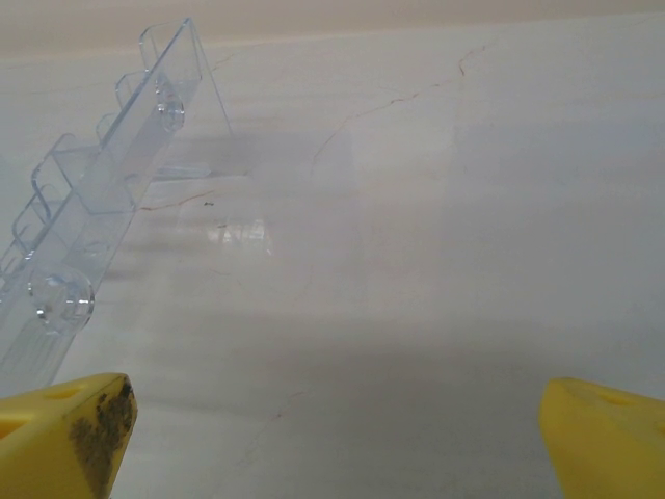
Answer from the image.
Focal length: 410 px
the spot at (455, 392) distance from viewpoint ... 16.2 cm
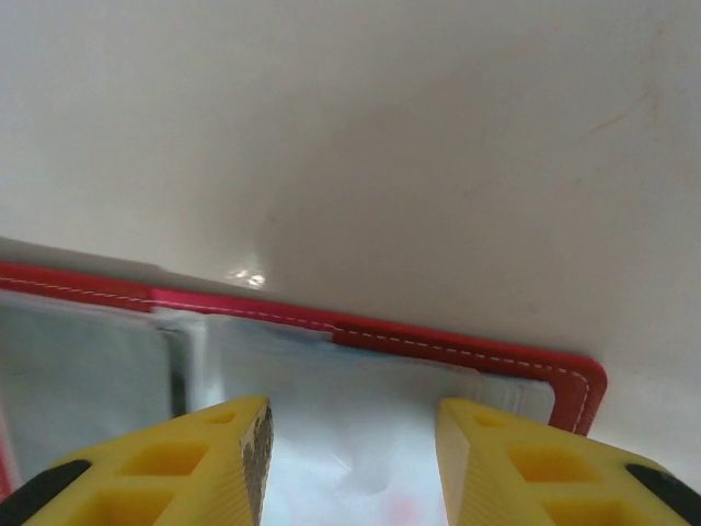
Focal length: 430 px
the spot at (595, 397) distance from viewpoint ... 9.2 cm
